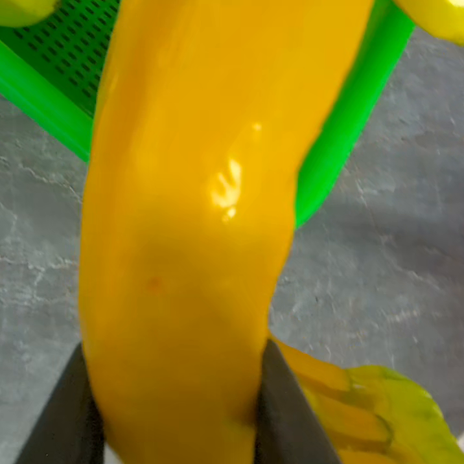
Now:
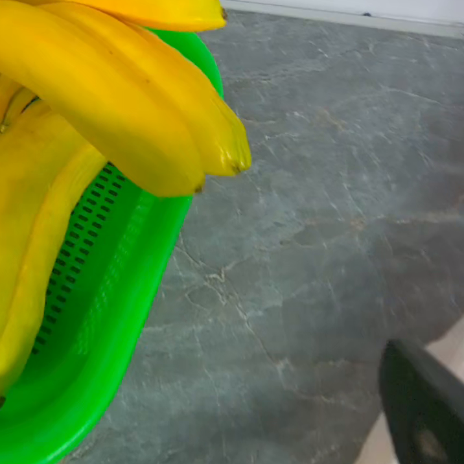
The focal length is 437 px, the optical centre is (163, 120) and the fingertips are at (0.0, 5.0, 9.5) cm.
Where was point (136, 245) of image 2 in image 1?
[353, 73]
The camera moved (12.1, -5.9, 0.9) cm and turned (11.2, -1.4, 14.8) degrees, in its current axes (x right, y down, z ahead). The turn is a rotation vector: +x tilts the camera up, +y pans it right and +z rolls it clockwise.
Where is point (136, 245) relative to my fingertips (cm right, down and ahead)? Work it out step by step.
Same point in image 1: (353, 73)
Lens distortion: small
With the camera's turn undone = (353, 73) rotated by (-11.2, 1.4, -14.8) degrees = (356, 109)
Disparity in x = 356 - 136 = 220 px
Pixels from centre = 356 - 163 = 193 px
Depth = (focal length * move right - pixels from centre * move ahead) / disparity = (437 * 12.1 - 193 * 0.9) / 220 = (5287.7 - 173.7) / 220 = 5114 / 220 = 23.2 cm
Right of the camera ~ -1.4 cm
Down from the camera ~ 6.3 cm
From the fingertips = (right, down, depth) - fingertips = (-1.4, 6.3, 23.2) - (0.0, 5.0, 9.5) = (-1.4, 1.3, 13.7) cm
Is that point where the fingertips would close? no
